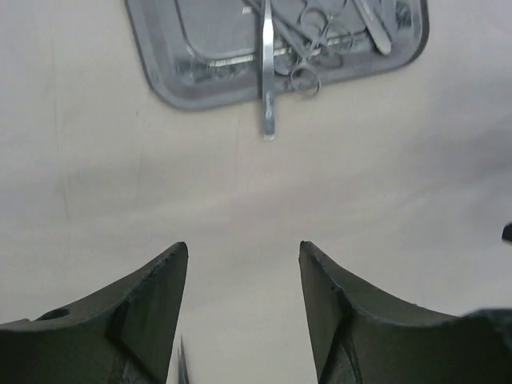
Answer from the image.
[request] Should the hand be moved left or right to match up with the slim silver instrument at pixel 268,79?
[reply] Going by the photo, right.
[request] Which way is the small shiny rectangular steel tray at pixel 213,27 from the fingertips, left or right, and how far?
[reply] Something like 29 millimeters left.
[request] distance from camera to the small shiny rectangular steel tray at pixel 213,27?
[reply] Looks like 247 millimeters.
